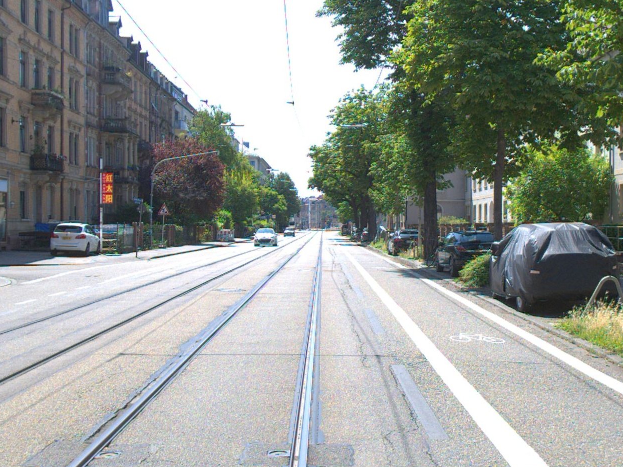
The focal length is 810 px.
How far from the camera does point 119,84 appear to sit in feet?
208

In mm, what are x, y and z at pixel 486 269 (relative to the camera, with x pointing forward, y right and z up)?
(22128, 4826, -950)

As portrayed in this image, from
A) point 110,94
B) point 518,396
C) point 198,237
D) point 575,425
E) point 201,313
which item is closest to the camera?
point 575,425

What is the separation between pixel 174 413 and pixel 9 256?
1445 inches

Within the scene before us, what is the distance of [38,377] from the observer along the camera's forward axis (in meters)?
8.48

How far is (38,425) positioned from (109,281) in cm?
1773

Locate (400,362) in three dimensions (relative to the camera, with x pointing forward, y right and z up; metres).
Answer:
(9.46, 1.04, -1.45)

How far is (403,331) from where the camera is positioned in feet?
40.6

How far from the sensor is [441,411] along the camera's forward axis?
6.92 metres

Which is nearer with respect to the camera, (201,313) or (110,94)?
(201,313)

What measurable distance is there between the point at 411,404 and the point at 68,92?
170ft

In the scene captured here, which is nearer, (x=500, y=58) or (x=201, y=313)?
(x=201, y=313)

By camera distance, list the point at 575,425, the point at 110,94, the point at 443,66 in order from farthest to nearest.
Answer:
the point at 110,94 → the point at 443,66 → the point at 575,425

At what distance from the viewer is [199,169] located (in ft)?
228

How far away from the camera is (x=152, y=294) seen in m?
18.7

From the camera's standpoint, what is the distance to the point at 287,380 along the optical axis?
26.9ft

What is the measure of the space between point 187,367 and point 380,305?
26.4ft

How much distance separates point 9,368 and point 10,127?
3888 cm

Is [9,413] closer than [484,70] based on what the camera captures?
Yes

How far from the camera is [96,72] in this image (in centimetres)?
6210

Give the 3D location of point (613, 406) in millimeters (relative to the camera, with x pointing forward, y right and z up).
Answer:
(7464, 2830, -1543)

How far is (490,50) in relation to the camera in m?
20.2

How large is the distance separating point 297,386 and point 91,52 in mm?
57206
